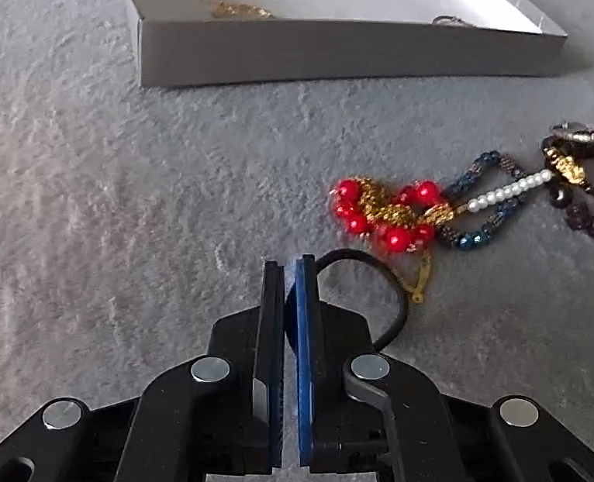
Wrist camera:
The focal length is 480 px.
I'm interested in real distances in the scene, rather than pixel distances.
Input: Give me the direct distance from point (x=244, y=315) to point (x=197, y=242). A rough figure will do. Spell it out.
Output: seven centimetres
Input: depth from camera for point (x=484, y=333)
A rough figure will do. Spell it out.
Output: sixteen centimetres
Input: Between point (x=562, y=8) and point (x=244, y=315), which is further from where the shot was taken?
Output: point (x=562, y=8)
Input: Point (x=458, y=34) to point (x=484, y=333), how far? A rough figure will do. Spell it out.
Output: seventeen centimetres
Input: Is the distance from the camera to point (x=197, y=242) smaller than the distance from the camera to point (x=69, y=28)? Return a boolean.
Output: true
